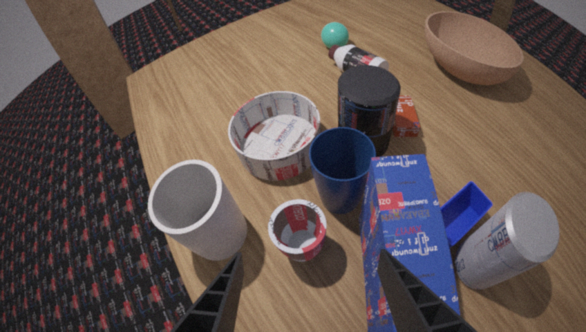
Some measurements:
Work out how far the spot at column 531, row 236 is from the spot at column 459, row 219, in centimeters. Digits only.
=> 13.9
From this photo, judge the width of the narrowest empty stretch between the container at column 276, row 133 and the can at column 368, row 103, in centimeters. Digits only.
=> 2.3
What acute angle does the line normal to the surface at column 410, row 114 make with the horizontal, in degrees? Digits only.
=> 90
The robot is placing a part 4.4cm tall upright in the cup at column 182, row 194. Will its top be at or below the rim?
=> yes
